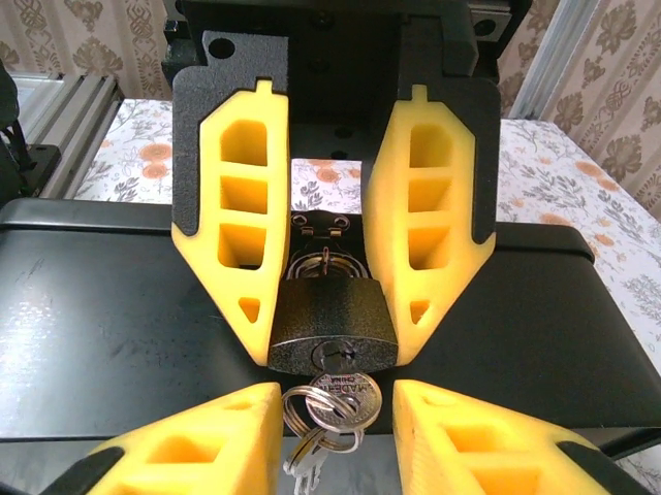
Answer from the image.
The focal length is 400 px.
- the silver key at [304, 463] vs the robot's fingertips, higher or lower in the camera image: Lower.
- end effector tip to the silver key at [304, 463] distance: 21 mm.
